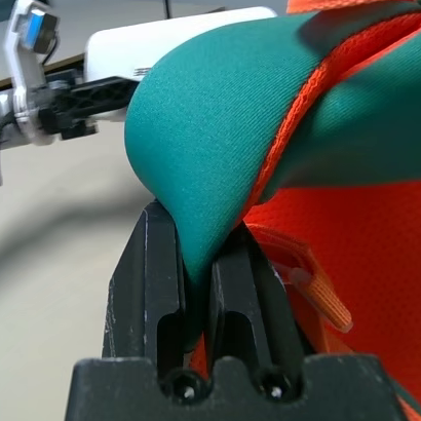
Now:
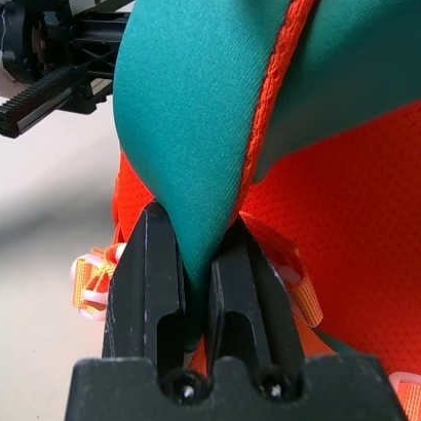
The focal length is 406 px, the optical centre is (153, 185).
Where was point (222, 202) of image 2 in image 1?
moved
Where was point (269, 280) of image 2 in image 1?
on the gripper
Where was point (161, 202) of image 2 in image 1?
on the gripper
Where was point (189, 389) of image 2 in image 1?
on the gripper
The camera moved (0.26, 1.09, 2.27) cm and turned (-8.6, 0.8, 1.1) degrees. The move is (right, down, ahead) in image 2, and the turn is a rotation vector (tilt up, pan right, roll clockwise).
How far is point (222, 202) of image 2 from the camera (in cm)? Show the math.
In image 1: it moved, so can't triangulate
Estimated depth ~ 8.8 cm
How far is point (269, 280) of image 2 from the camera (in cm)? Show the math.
In image 1: it moves with the camera, so can't triangulate
Estimated depth ~ 8.6 cm
